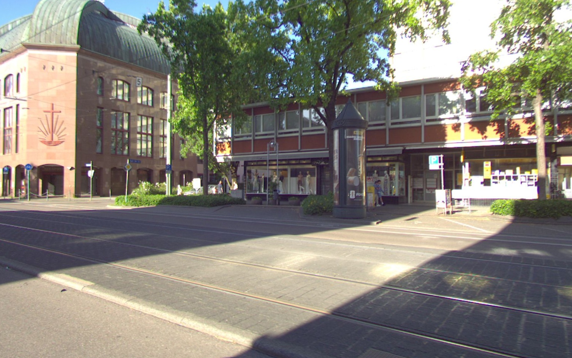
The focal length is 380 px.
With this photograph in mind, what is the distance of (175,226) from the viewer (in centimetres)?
1255

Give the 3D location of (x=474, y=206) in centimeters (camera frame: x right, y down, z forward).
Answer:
(1207, 169, 2510)

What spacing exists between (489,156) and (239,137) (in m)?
21.5

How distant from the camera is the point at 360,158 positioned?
1731 cm

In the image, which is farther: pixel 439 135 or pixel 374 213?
pixel 439 135

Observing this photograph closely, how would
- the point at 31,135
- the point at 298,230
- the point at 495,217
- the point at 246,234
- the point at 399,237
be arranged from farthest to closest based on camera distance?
the point at 31,135 > the point at 495,217 > the point at 298,230 > the point at 399,237 > the point at 246,234

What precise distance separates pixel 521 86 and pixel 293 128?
15088mm

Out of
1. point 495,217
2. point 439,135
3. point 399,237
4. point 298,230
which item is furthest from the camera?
point 439,135

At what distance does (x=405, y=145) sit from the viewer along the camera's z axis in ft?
84.1

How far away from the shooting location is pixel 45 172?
44.9 m

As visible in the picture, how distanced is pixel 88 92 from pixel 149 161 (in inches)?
447

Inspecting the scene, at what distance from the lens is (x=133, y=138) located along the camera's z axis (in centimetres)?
4707

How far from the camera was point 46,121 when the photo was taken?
3953 cm

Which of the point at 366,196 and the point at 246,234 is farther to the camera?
the point at 366,196

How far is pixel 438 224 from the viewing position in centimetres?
1592

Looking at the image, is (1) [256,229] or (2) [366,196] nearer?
(1) [256,229]

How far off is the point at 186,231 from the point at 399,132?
60.0 ft

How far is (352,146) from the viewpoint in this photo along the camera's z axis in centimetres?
1721

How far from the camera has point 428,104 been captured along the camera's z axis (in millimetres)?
24823

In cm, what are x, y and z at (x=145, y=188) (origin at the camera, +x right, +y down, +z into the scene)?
(-1595, 102, 4196)

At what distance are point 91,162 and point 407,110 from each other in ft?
113

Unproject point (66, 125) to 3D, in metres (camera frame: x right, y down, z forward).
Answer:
(-24.09, -5.64, 40.03)

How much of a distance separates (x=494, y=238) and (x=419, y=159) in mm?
22830
